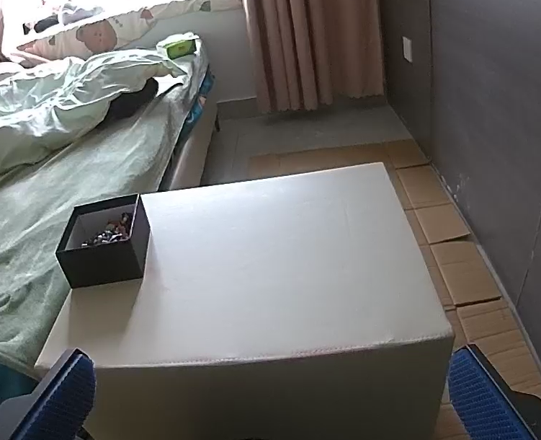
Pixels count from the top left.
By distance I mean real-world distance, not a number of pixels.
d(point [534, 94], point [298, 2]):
126.7 cm
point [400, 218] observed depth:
55.6 cm
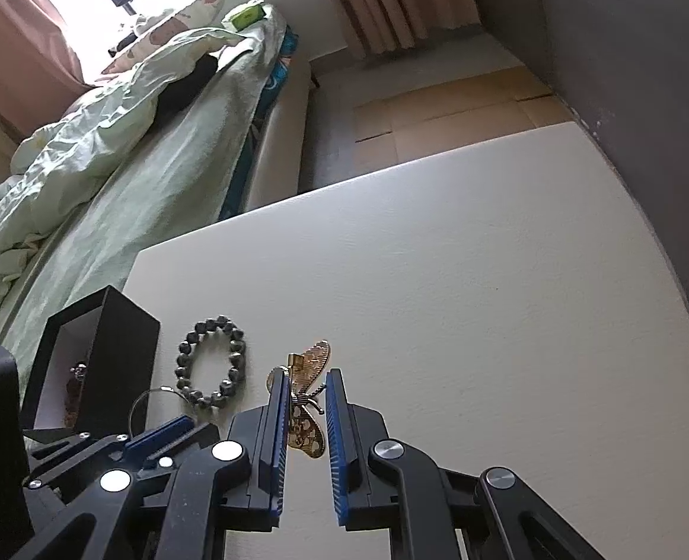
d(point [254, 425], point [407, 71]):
150.5 cm
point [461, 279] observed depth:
19.6 cm
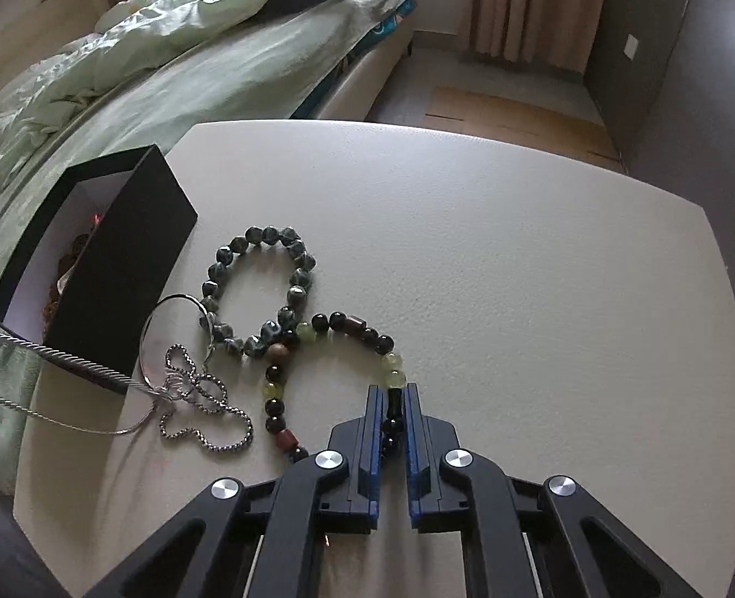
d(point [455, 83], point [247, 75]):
105.1 cm
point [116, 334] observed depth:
12.9 cm
